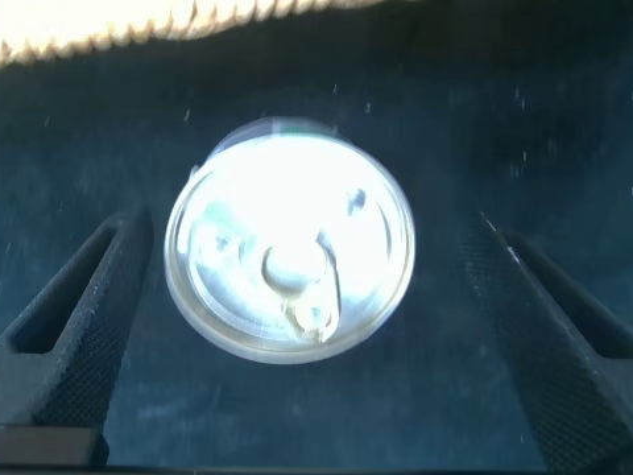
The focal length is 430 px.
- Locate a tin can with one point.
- (289, 257)
